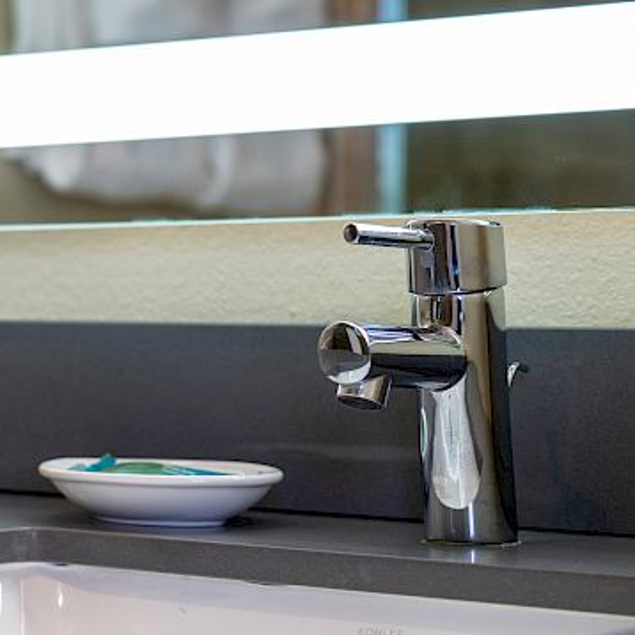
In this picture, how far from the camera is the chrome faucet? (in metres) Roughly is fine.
1.3m.
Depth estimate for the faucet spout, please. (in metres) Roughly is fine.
1.3m.
